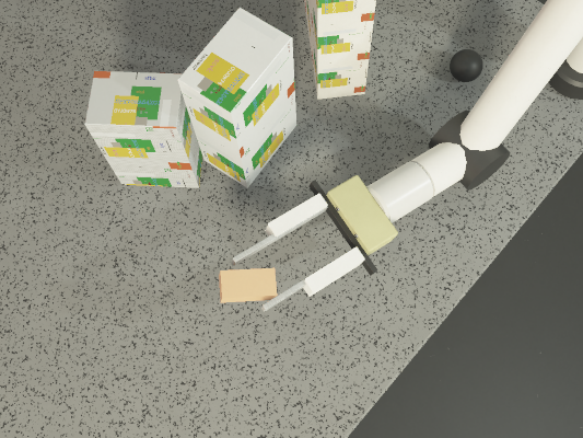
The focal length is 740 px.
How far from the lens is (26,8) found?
0.983m

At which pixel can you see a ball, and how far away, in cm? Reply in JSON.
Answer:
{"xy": [466, 65], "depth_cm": 89.0}

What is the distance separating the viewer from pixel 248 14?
0.745 m

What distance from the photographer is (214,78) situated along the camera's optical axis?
72.0 centimetres

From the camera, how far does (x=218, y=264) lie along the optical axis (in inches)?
33.55

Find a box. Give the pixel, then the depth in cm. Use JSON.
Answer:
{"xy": [144, 128], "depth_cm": 74.4}

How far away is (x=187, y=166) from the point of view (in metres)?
0.828

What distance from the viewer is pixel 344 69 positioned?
2.830ft

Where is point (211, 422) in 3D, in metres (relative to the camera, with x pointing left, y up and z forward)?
(0.085, -0.215, 0.792)

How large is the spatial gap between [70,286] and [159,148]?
0.198 meters

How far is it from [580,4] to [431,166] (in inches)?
8.60

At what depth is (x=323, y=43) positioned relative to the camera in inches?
31.79

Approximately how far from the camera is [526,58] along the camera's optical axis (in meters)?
0.713

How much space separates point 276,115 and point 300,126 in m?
0.090

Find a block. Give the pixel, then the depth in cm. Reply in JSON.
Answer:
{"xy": [247, 285], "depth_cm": 73.3}

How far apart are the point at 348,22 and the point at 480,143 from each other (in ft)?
0.625

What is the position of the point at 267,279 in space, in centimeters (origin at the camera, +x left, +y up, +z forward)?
(2.4, -6.0, 73.8)
